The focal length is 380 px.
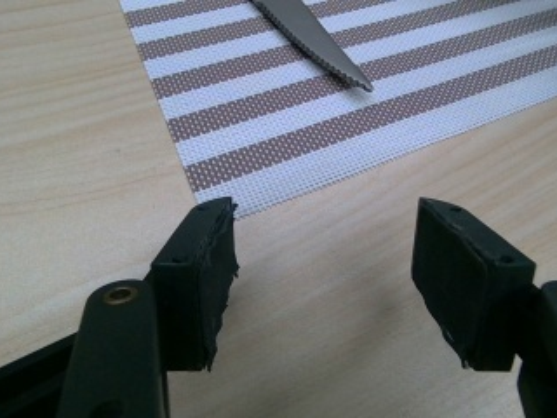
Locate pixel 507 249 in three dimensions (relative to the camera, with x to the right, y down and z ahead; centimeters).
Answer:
(4.4, 0.8, 7.0)

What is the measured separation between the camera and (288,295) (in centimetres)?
11.3

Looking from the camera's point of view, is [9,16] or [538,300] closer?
[538,300]

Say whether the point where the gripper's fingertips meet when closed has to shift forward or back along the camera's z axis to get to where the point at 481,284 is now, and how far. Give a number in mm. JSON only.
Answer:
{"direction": "back", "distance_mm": 44}

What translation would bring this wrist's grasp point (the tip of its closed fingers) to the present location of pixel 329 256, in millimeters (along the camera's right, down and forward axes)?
(2, 8, 6)

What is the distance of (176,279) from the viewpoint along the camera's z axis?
7.0cm

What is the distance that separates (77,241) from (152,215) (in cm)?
2.3

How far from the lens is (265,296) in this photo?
0.369ft

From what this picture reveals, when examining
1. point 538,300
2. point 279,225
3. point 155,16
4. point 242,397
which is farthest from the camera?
point 155,16

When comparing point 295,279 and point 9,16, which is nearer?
point 295,279

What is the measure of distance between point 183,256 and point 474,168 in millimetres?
115

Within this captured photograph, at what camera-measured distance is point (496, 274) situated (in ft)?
0.22

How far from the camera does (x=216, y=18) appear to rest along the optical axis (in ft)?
0.57

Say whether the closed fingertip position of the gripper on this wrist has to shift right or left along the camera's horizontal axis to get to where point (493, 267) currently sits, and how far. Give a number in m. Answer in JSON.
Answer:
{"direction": "right", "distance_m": 0.024}

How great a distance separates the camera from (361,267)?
0.387ft

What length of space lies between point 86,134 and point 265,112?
0.215 ft

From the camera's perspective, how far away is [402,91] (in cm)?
15.6

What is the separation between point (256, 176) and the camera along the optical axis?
13.2 centimetres

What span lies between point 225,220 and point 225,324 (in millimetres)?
36

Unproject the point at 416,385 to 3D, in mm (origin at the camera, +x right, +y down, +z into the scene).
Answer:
(38, 49, 102)

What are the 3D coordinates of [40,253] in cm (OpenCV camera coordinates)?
(-7.2, 1.3, 11.7)

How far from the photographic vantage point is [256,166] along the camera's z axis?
0.441 ft

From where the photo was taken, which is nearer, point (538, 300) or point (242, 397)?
point (538, 300)

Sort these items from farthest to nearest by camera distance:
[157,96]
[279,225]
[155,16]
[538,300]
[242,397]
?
[155,16] > [157,96] > [279,225] > [242,397] > [538,300]

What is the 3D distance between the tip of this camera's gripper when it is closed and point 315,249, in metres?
0.009

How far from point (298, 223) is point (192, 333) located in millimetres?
60

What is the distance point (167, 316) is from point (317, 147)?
0.286 feet
